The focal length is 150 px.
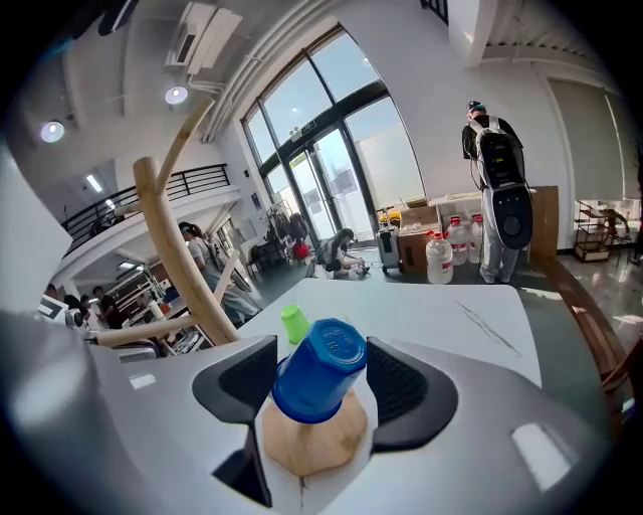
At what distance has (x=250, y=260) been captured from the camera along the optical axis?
4.235 m

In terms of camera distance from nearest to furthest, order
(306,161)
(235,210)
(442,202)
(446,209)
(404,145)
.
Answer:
(442,202), (446,209), (404,145), (306,161), (235,210)

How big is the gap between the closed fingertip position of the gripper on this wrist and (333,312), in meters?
0.300

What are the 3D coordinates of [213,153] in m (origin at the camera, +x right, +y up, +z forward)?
(-3.496, 3.506, 3.664)

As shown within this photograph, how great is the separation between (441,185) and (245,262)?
5.318 m

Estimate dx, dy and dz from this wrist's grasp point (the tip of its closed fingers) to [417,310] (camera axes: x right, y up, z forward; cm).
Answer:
(21.3, -5.1, 18.2)

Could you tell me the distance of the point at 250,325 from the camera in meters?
0.464

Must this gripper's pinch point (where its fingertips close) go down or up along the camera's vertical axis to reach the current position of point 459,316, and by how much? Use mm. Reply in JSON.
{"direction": "down", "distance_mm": 51}

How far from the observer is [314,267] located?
264.6cm

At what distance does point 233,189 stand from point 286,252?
8.688ft

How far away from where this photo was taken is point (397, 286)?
389 millimetres

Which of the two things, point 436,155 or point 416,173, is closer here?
point 436,155

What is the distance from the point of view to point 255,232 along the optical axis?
4.562 metres

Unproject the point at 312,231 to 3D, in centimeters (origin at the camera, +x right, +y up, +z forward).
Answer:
(-21.4, 72.5, 361.7)

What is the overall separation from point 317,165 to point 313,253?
2.042 m

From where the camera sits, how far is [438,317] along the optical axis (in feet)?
0.807

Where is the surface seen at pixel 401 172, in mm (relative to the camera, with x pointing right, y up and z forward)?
(1271, 1430, 2062)

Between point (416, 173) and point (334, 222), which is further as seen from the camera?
point (334, 222)

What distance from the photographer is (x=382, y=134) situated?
6.310 feet

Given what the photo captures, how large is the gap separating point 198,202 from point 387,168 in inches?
179.51

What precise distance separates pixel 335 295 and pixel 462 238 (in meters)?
1.822

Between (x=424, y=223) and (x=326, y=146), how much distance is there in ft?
7.561

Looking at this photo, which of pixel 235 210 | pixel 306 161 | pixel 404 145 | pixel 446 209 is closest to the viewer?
pixel 446 209

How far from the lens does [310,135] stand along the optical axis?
247.9 cm

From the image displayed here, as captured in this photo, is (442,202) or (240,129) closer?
(442,202)

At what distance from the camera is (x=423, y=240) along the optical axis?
1.460 metres

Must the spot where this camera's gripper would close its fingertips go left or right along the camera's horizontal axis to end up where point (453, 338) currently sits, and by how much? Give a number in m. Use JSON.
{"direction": "right", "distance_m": 0.231}
